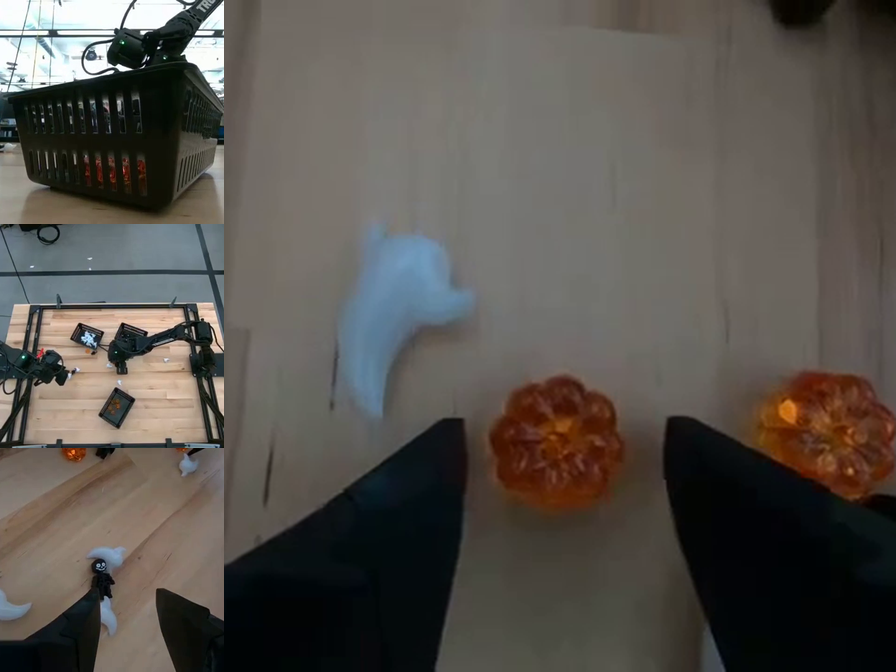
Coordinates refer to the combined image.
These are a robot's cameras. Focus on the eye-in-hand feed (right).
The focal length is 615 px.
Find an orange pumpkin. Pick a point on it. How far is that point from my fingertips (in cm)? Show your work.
Where the fingertips would meet: at (563, 441), depth ≈ 10.9 cm
Orange pumpkin: at (557, 442), depth ≈ 9.9 cm
Forward = object depth - fingertip depth = 9.9 - 10.9 = -1.0 cm
Right of the fingertips ≈ -0.2 cm
Down from the fingertips ≈ -0.1 cm
Total distance = √(forward² + right² + down²) = √((-1.0)² + (-0.2)² + (-0.1)²) = 1.0 cm
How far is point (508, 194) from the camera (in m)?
0.115
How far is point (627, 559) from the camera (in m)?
0.108
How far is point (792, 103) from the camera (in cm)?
12.3
